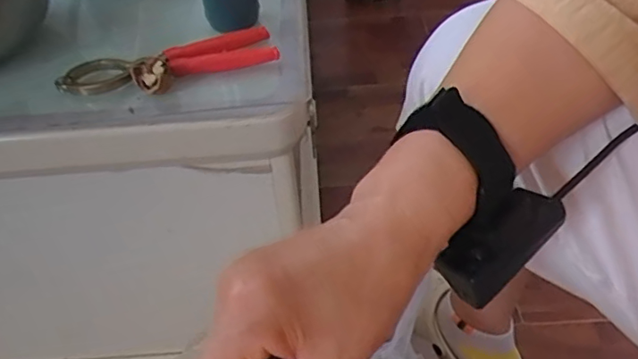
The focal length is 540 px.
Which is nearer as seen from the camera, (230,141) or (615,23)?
(615,23)

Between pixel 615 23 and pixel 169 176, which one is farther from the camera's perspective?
pixel 169 176

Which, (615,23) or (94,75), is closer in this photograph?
(615,23)

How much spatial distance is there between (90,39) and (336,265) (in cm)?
44.7

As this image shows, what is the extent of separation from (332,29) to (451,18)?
0.969 metres

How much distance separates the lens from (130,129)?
0.387 m

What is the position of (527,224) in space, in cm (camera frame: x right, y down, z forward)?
(10.9, 2.4, 28.2)

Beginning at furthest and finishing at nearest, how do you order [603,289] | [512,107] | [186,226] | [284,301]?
[186,226] → [603,289] → [512,107] → [284,301]

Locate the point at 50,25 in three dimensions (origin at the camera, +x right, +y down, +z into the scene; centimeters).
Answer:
(-25.5, -14.6, 51.3)

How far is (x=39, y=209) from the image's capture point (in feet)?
1.962

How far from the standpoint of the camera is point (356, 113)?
3.748ft

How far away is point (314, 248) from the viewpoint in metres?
0.237

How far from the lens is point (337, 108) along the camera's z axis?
1.146 m

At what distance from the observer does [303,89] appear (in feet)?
1.302

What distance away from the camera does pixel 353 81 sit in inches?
47.68

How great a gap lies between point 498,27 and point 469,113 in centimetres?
7.3

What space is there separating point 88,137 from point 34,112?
4.7 cm

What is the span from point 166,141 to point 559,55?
0.265 meters

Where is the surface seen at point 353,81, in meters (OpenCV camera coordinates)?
(0.077, -0.219, 1.211)

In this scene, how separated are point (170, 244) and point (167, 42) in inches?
9.06

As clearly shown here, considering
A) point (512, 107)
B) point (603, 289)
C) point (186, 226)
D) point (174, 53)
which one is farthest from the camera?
point (186, 226)

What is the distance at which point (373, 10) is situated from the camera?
1389mm

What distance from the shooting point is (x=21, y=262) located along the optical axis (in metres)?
0.631
